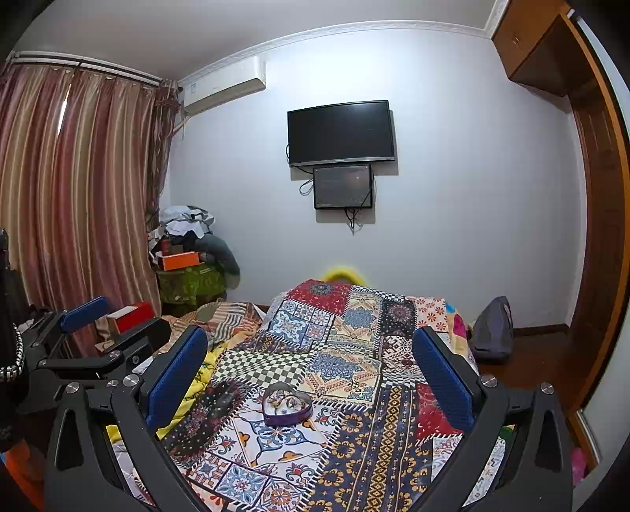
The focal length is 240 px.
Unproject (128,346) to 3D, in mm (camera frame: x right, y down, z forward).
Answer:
(-93, 45, 96)

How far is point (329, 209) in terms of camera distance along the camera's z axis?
1.637 meters

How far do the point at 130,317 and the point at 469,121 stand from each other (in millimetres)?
2418

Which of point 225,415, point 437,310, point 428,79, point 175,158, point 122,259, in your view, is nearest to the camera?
point 225,415

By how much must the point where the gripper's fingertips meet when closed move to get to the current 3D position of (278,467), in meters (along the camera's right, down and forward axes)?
(-0.045, 0.283, 0.143)

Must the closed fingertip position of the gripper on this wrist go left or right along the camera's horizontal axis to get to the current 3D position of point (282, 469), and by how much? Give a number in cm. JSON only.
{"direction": "left", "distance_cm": 3.9}

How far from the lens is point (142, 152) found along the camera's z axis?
1647 mm

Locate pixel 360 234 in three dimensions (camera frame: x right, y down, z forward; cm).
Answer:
(35.9, -17.1, 160.2)

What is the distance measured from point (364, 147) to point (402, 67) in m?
0.748

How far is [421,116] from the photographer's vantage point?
4.218 ft

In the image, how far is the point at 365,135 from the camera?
138.8cm

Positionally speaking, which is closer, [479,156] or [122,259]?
[479,156]

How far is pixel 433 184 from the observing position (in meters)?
1.368

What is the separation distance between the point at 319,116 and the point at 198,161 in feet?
3.831

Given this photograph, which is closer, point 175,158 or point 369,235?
point 369,235

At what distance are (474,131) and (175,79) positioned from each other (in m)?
2.700

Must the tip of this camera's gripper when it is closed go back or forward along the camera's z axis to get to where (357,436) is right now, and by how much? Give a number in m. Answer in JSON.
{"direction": "forward", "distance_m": 0.221}

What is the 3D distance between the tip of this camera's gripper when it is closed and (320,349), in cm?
61.3

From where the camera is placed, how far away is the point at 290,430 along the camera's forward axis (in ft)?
1.205

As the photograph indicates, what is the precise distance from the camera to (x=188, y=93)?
5.441ft

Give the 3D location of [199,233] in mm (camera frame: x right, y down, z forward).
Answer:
(-808, -199, 1687)

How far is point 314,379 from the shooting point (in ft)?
1.607

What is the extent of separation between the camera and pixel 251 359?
0.596 m

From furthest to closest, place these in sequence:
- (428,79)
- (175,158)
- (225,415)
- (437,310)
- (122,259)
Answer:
(175,158), (122,259), (428,79), (437,310), (225,415)

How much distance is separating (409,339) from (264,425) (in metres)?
0.576

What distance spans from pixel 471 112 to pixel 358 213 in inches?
44.96

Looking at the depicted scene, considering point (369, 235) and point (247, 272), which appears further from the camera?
point (247, 272)
